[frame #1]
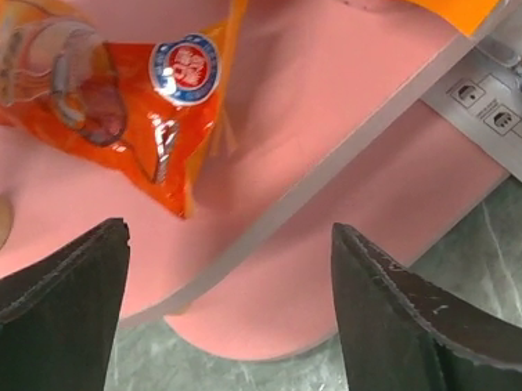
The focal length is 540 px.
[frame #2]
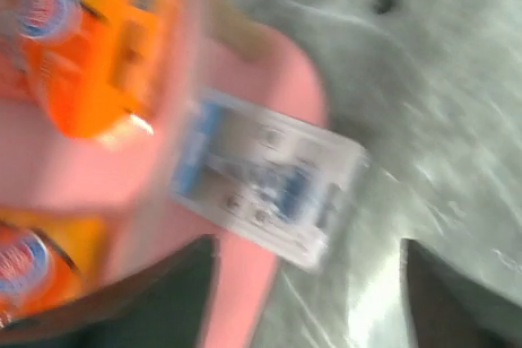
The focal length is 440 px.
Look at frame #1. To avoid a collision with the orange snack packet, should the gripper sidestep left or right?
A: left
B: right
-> B
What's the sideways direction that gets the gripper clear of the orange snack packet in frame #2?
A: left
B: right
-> B
